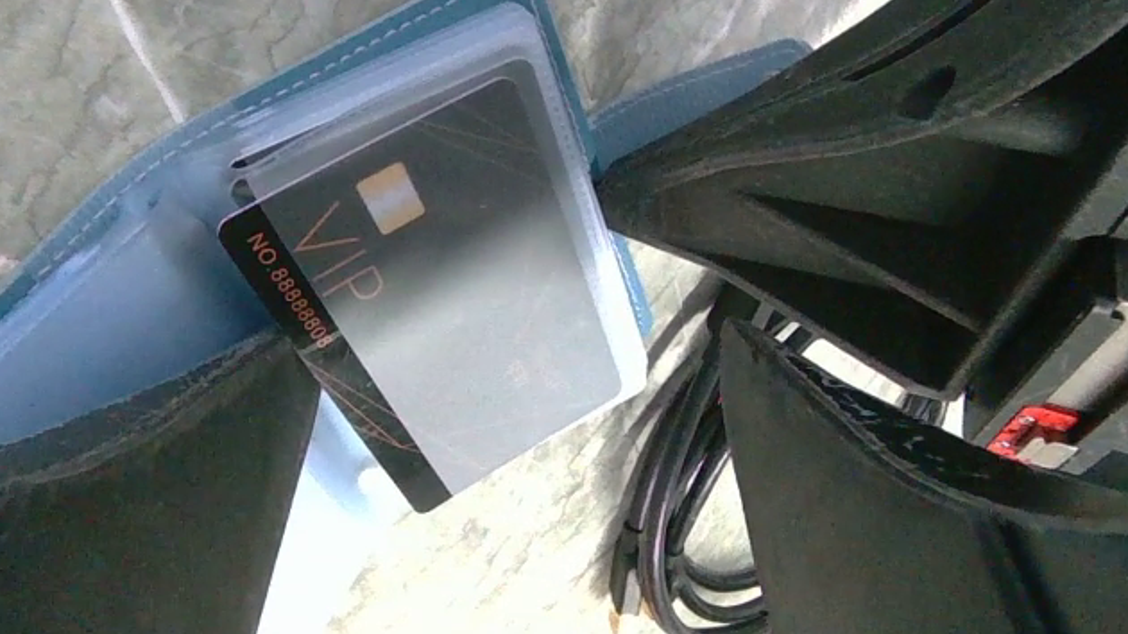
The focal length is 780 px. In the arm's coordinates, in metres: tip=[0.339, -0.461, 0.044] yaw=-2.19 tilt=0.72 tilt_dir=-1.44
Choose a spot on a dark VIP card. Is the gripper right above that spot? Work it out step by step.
Dark VIP card: pixel (437, 316)
Going straight down, the gripper lands at: (496, 312)
Offset right in the picture ~ -0.013 m
Offset up in the picture ~ 0.003 m
Picture right, in the arm's axes = (cos(yaw), sin(yaw)) = (cos(-2.19), sin(-2.19)) = (-0.580, -0.814)
Picture up, in the arm's axes = (-sin(yaw), cos(yaw)) = (0.814, -0.580)
Move = offset right * picture right + offset up * picture up = -0.013 * (-0.580, -0.814) + 0.003 * (0.814, -0.580) = (0.010, 0.009) m
New position = tip + move = (0.339, -0.461) + (0.010, 0.009) = (0.349, -0.452) m
Distance to move = sqrt(0.010**2 + 0.009**2) = 0.013 m
Lined up (within 0.02 m)? 0.013 < 0.02, so yes
